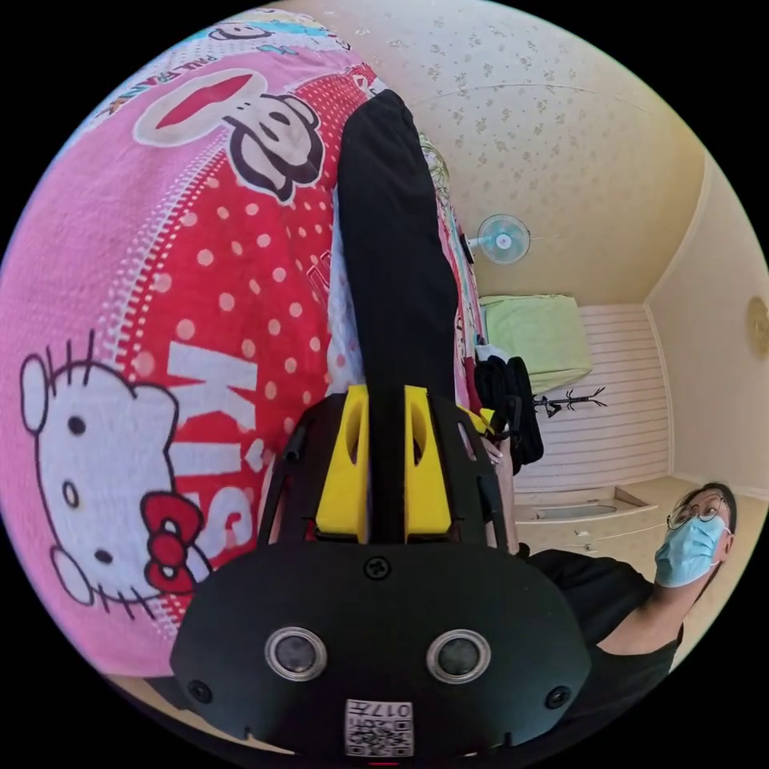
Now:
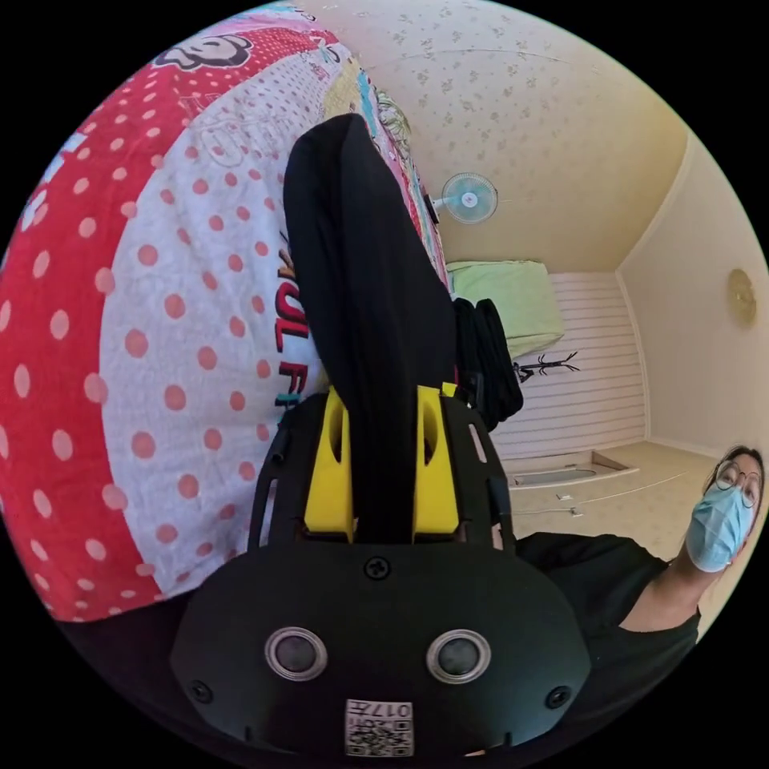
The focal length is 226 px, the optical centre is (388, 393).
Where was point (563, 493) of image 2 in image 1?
[581, 528]
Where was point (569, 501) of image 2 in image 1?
[585, 537]
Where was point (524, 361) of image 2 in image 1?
[552, 396]
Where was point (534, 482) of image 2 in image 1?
[555, 517]
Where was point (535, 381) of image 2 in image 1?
[563, 416]
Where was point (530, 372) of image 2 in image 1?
[558, 406]
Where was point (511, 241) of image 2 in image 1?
[542, 277]
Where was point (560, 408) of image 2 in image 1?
[585, 442]
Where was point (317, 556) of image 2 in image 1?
on the gripper
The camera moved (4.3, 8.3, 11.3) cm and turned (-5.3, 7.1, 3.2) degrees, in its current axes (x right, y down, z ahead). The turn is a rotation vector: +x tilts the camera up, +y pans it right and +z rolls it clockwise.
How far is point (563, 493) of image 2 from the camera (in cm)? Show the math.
In image 1: (581, 528)
Lens distortion: too large to triangulate
Depth ≈ 142.4 cm
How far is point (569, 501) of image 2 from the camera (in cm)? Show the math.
In image 1: (585, 537)
Lens distortion: too large to triangulate
Depth ≈ 127.3 cm
